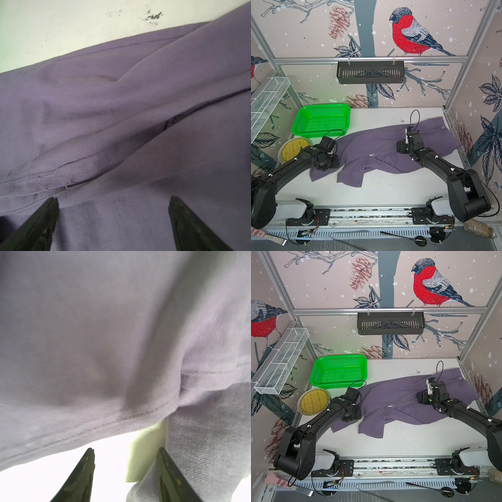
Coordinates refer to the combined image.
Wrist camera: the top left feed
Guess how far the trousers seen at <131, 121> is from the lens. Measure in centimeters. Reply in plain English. Roughly 16.4 cm.
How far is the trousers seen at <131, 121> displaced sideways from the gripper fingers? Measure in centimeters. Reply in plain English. Close to 1.9 cm right.
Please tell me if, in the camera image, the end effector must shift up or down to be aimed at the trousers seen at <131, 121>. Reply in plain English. Up, in the camera frame.
